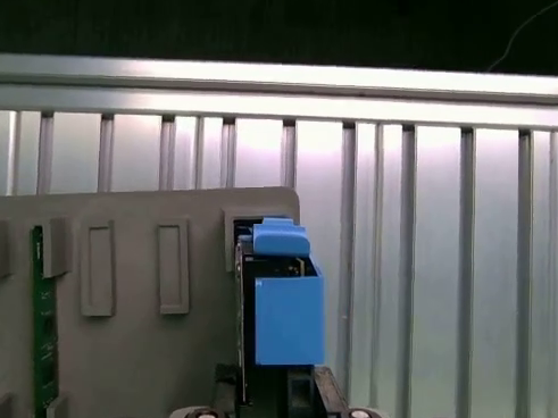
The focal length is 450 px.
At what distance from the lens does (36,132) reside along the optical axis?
0.28 metres

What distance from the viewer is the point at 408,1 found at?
1.13 metres

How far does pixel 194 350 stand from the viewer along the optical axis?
282 millimetres

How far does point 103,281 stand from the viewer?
0.880 ft

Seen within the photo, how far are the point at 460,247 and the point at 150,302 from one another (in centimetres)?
20.5

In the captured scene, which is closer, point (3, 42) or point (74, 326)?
point (74, 326)

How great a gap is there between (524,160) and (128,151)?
26.5 centimetres

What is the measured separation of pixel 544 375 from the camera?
12.30 inches

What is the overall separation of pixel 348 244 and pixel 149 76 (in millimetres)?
170

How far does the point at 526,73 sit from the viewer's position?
116.5 cm

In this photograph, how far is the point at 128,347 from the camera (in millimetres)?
278

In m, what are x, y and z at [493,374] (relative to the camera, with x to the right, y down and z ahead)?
(0.141, 0.109, 0.309)

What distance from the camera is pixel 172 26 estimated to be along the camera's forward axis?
107.0 centimetres

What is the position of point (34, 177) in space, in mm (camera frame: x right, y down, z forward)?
(-157, -20, 276)

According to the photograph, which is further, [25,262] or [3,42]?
[3,42]

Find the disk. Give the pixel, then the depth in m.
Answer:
(286, 308), 0.130 m

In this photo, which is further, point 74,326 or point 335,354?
point 335,354

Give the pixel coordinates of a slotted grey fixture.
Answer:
(133, 368)

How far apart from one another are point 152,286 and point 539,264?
0.26 meters
